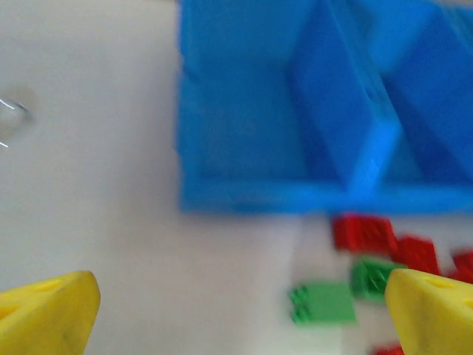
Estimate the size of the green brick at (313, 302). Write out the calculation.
Real size: about 4.8 cm
Edge pixels: (291, 303), (353, 301)
Size in pixels = sqrt((353 - 291)^2 + (303 - 301)^2) = 62 px
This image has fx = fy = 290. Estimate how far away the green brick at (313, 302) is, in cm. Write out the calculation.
Distance from the camera = focal length * real size / size in pixels = 290 * 4.8 / 62 = 22.5 cm
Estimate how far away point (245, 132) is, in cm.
32.3
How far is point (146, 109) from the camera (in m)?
0.32
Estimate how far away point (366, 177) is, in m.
0.24
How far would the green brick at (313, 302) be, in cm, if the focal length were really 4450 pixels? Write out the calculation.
Distance from the camera = focal length * real size / size in pixels = 4450 * 4.8 / 62 = 344.5 cm
